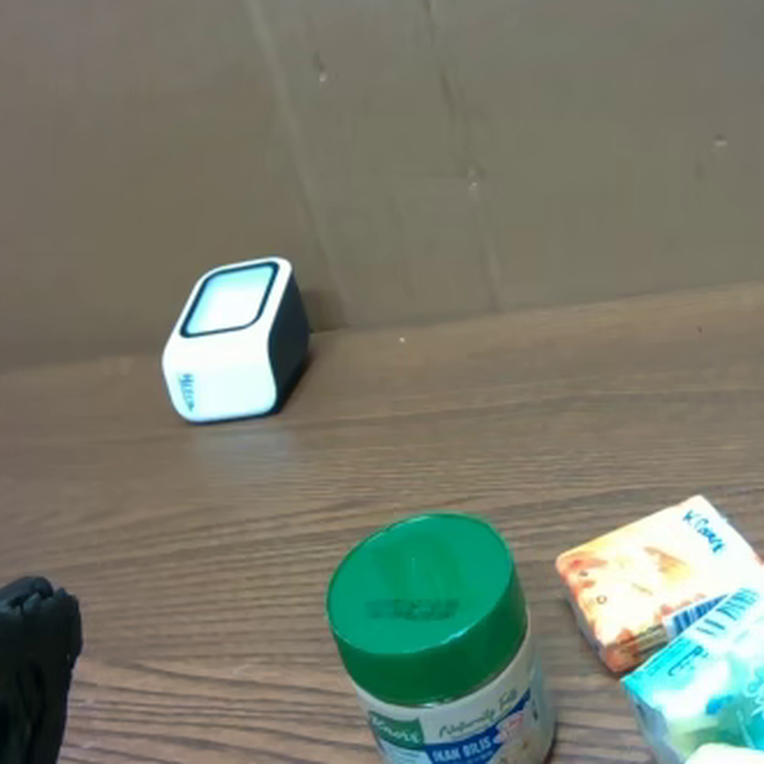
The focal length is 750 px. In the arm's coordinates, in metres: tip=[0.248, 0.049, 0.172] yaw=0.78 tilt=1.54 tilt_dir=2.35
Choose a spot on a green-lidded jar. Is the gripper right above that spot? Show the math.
Green-lidded jar: pixel (434, 635)
Going straight down, the gripper lands: below the picture
Gap right in the picture ≈ -0.032 m
Gap up in the picture ≈ 0.098 m
Picture right, in the arm's axes = (cos(yaw), sin(yaw)) = (cos(0.78), sin(0.78)) = (0.711, 0.703)
Picture up, in the arm's axes = (-sin(yaw), cos(yaw)) = (-0.703, 0.711)
Move = gap right * picture right + gap up * picture up = -0.032 * (0.711, 0.703) + 0.098 * (-0.703, 0.711) = (-0.092, 0.047) m
Target = tip + move = (0.248, 0.049) + (-0.092, 0.047) = (0.156, 0.096) m
Distance to move = sqrt((-0.092)^2 + 0.047^2) = 0.103 m
Lined up (within 0.02 m)? 0.103 >= 0.02, so no
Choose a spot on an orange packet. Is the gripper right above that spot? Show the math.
Orange packet: pixel (658, 575)
Going straight down, the gripper lands: below the picture
Gap right in the picture ≈ 0.047 m
Gap up in the picture ≈ 0.162 m
Picture right, in the arm's axes = (cos(yaw), sin(yaw)) = (cos(0.78), sin(0.78)) = (0.711, 0.703)
Picture up, in the arm's axes = (-sin(yaw), cos(yaw)) = (-0.703, 0.711)
Move = gap right * picture right + gap up * picture up = 0.047 * (0.711, 0.703) + 0.162 * (-0.703, 0.711) = (-0.080, 0.148) m
Target = tip + move = (0.248, 0.049) + (-0.080, 0.148) = (0.168, 0.197) m
Distance to move = sqrt((-0.080)^2 + 0.148^2) = 0.168 m
Lined up (within 0.02 m)? 0.168 >= 0.02, so no
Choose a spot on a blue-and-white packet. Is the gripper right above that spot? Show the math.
Blue-and-white packet: pixel (728, 660)
Going straight down, the gripper lands: below the picture
Gap right in the picture ≈ 0.056 m
Gap up in the picture ≈ 0.101 m
Picture right, in the arm's axes = (cos(yaw), sin(yaw)) = (cos(0.78), sin(0.78)) = (0.711, 0.703)
Picture up, in the arm's axes = (-sin(yaw), cos(yaw)) = (-0.703, 0.711)
Move = gap right * picture right + gap up * picture up = 0.056 * (0.711, 0.703) + 0.101 * (-0.703, 0.711) = (-0.031, 0.111) m
Target = tip + move = (0.248, 0.049) + (-0.031, 0.111) = (0.217, 0.160) m
Distance to move = sqrt((-0.031)^2 + 0.111^2) = 0.115 m
Lined up (within 0.02 m)? 0.115 >= 0.02, so no
